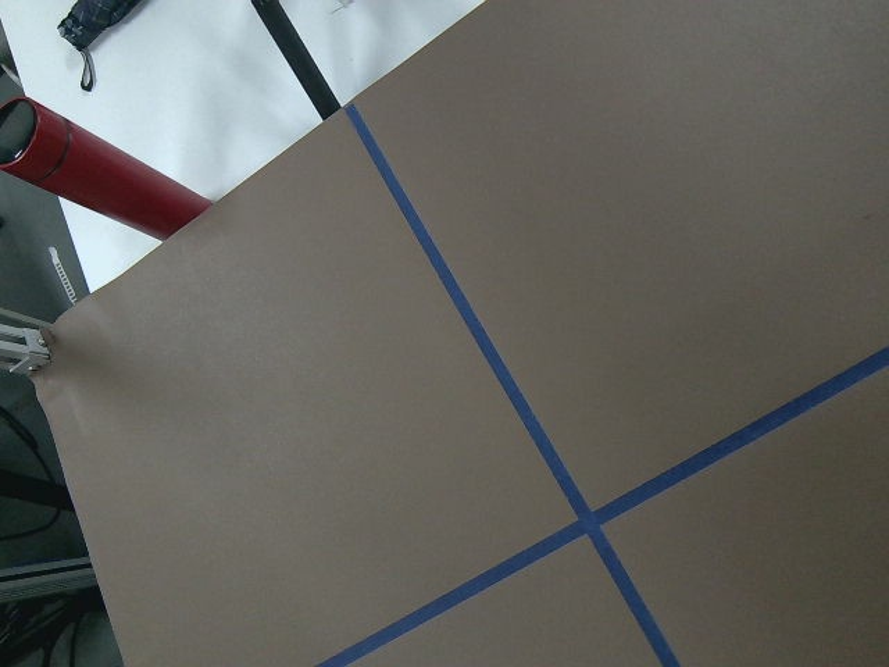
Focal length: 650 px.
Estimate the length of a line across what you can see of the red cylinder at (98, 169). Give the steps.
True span ~ 5.9 cm
Opposite edges: (82, 203), (111, 145)
Span in pixels = sqrt((111 - 82)**2 + (203 - 145)**2) = 65 px
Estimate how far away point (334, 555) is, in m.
0.495
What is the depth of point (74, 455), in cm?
59.5
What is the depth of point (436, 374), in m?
0.495
